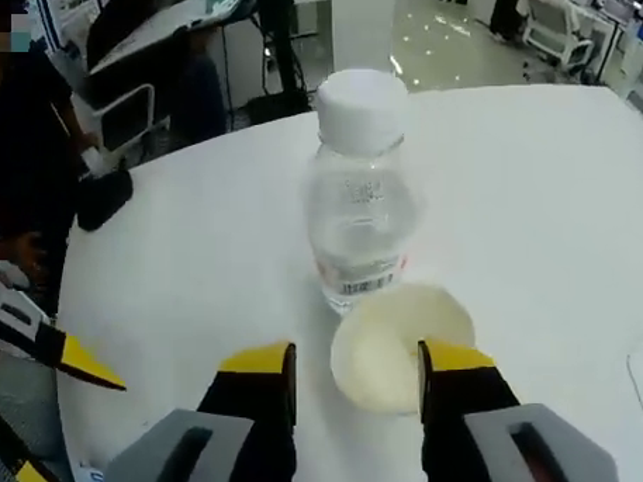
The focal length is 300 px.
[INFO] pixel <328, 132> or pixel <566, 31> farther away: pixel <566, 31>
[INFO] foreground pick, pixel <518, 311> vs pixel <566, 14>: pixel <518, 311>
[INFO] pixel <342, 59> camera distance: 61.9 inches
